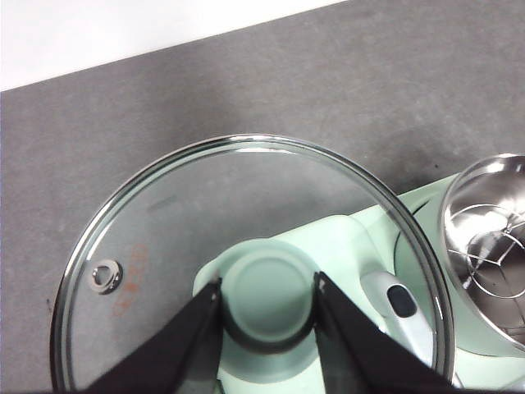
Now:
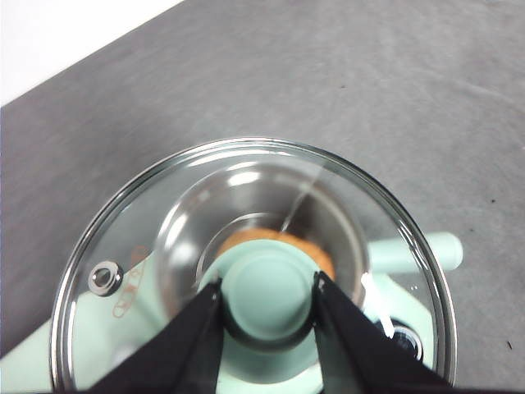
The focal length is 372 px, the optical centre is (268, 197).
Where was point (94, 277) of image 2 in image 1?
moved
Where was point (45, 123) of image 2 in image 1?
[287, 54]
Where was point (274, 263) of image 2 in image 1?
moved
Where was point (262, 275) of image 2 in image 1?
moved
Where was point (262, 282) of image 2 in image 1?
moved
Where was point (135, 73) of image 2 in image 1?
[374, 34]
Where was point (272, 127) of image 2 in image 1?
[493, 128]
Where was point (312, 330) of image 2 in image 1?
moved
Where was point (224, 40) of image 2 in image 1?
[463, 29]
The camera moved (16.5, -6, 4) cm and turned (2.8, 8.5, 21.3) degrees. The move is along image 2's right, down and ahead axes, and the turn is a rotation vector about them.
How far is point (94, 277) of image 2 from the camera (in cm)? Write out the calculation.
Same point in image 1: it moved, so can't triangulate
Estimated depth ≈ 15.3 cm
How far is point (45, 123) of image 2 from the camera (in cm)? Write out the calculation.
Same point in image 1: (287, 54)
Lens distortion: small
Corrected for the turn = (287, 54) rotated by (-2.8, -8.5, -21.3) degrees = (183, 85)
Parallax in x = 183 − 45 = 138 px
Pixels from centre = 183 − 268 = -85 px
Depth = (focal length × move right − pixels from centre × move ahead) ÷ parallax = (372 × 16.5 − (-85) × 4) ÷ 138 = (6138 − (-340)) ÷ 138 = 6478 ÷ 138 = 46.9 cm
